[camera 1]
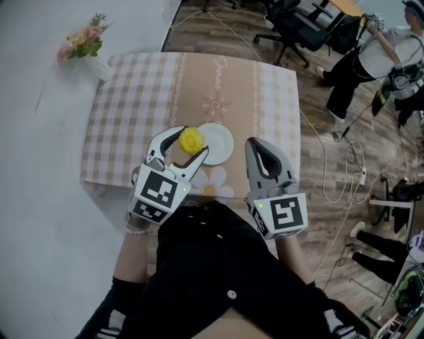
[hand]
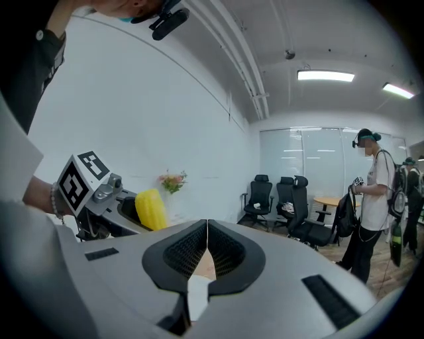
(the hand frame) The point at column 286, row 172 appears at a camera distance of 73 in.
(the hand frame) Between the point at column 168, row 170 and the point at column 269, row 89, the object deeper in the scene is the point at column 269, row 89.
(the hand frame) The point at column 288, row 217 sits 55 in from the camera.
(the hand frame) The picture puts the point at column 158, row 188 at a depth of 24 in.
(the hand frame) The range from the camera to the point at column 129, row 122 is 18 in.
